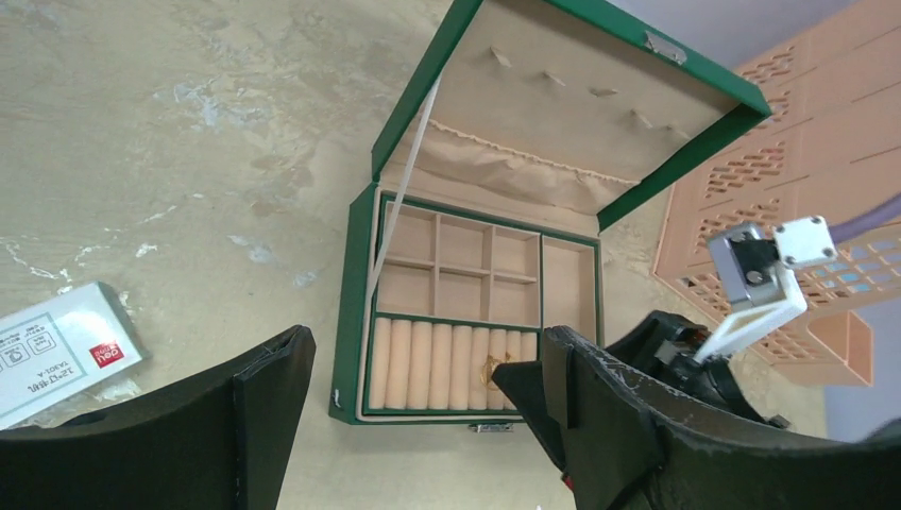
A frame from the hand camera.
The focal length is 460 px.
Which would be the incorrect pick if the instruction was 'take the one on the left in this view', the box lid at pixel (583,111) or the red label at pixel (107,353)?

the box lid

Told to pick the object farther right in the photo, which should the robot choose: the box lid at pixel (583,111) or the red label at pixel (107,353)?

the box lid

